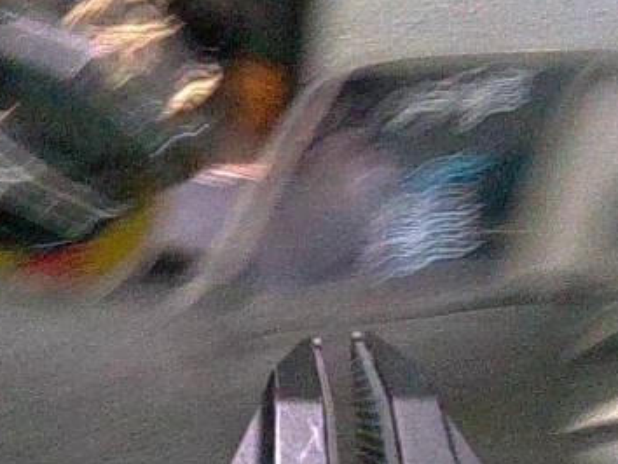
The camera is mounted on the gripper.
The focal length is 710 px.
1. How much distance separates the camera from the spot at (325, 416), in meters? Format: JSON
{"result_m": 0.084}
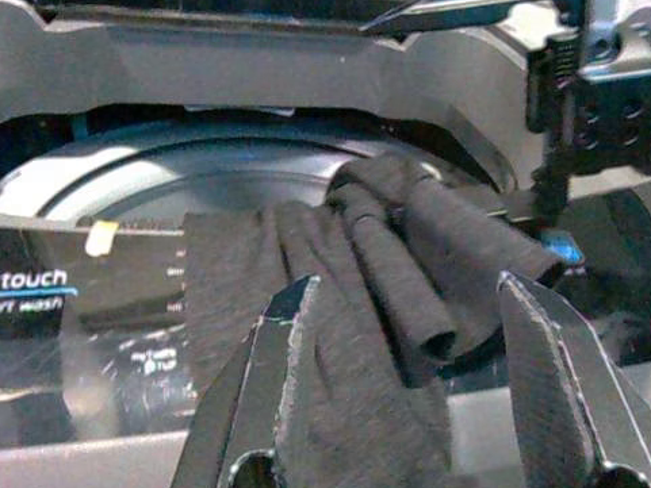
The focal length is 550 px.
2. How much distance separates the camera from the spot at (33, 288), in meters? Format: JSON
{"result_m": 0.181}
